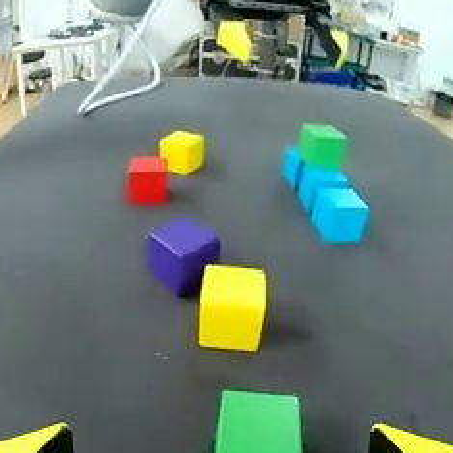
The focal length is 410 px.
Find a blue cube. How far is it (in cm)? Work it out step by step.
Pixel: (342, 214)
Opposite edges: (313, 215), (369, 215)
Size in pixels = 369 - 313 = 56 px
Real size ~ 4.1 cm
Depth = focal length * real size / size in pixels = 410 * 4.1 / 56 = 30.0 cm
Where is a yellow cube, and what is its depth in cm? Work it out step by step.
Pixel: (234, 292)
Opposite edges: (228, 349), (236, 267)
Size in pixels = sqrt((236 - 228)**2 + (349 - 267)**2) = 82 px
Real size ~ 4.1 cm
Depth = focal length * real size / size in pixels = 410 * 4.1 / 82 = 20.5 cm
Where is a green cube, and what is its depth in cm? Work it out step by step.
Pixel: (259, 423)
Opposite edges: (216, 441), (301, 449)
Size in pixels = sqrt((301 - 216)**2 + (449 - 441)**2) = 85 px
Real size ~ 2.9 cm
Depth = focal length * real size / size in pixels = 410 * 2.9 / 85 = 14.0 cm
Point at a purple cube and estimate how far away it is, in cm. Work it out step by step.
Pixel: (182, 245)
Opposite edges: (161, 280), (201, 224)
Size in pixels = sqrt((201 - 161)**2 + (280 - 224)**2) = 69 px
Real size ~ 4.0 cm
Depth = focal length * real size / size in pixels = 410 * 4.0 / 69 = 23.8 cm
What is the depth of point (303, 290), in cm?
24.6
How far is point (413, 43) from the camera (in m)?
3.891
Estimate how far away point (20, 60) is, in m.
1.899
